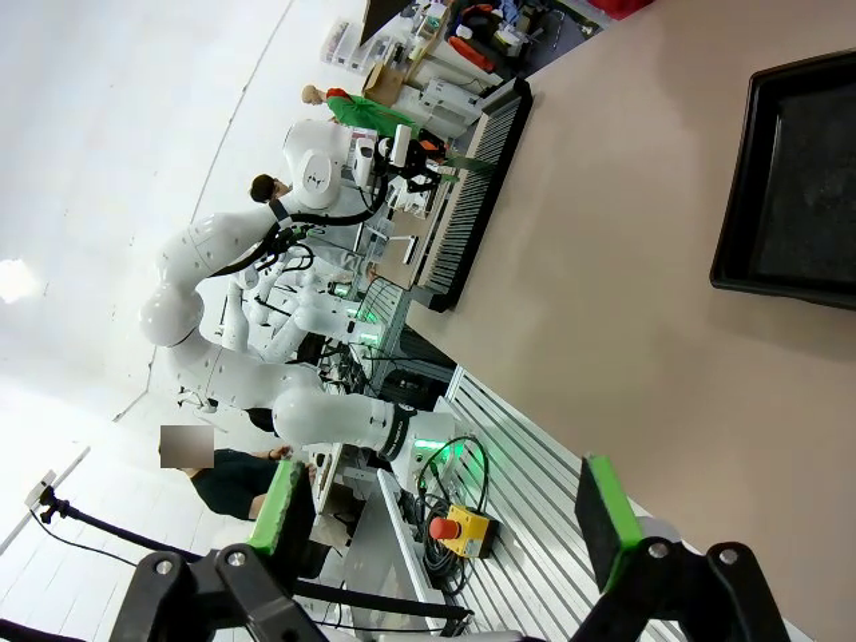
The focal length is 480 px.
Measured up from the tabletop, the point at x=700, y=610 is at 193 millimeters.
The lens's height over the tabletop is 288 millimeters.
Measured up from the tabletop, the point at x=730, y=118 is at 0 millimeters.
